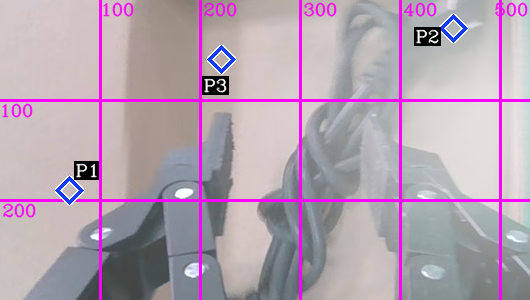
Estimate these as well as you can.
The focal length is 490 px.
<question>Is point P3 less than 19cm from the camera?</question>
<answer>No.</answer>
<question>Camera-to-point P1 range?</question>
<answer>About 23.2cm.</answer>
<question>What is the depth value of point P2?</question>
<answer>About 19.8cm.</answer>
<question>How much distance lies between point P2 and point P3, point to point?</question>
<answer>About 12.8cm.</answer>
